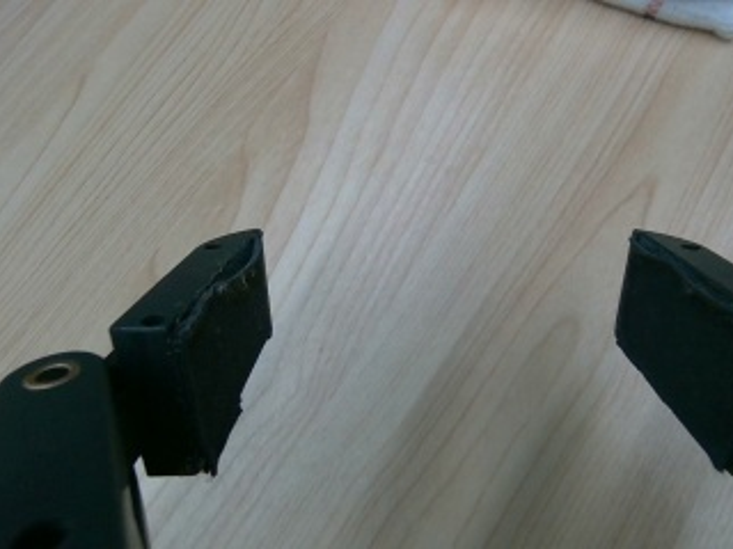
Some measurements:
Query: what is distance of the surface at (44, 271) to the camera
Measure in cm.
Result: 19.3 centimetres
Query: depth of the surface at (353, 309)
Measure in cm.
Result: 15.3 centimetres
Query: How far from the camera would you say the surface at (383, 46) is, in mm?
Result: 190 millimetres
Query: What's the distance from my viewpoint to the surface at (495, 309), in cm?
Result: 14.1 centimetres
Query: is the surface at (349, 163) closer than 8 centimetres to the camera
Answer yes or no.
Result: no
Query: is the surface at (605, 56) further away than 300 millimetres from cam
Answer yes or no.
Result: no
